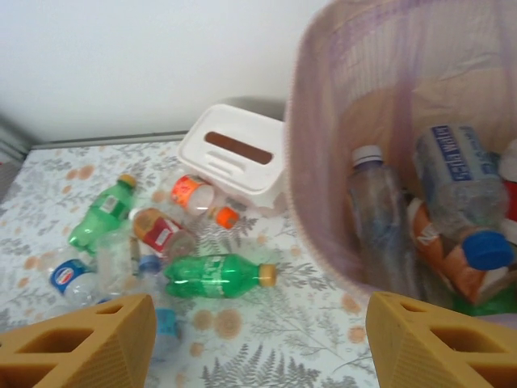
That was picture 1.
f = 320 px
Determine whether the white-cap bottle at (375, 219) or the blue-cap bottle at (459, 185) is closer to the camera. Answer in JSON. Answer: {"estimate": "blue-cap bottle"}
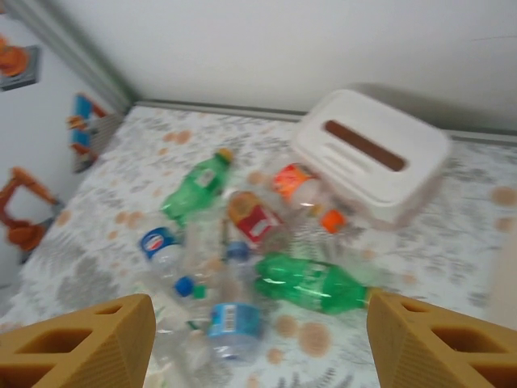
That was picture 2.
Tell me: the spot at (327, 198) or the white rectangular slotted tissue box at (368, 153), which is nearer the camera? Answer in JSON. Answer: {"estimate": "white rectangular slotted tissue box at (368, 153)"}
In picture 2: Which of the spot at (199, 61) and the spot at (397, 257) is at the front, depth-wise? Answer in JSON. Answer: {"estimate": "spot at (397, 257)"}
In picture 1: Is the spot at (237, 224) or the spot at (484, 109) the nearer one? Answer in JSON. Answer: {"estimate": "spot at (484, 109)"}
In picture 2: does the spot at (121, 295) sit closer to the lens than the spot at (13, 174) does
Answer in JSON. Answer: {"estimate": true}
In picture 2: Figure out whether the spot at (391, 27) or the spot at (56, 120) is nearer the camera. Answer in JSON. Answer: {"estimate": "spot at (391, 27)"}
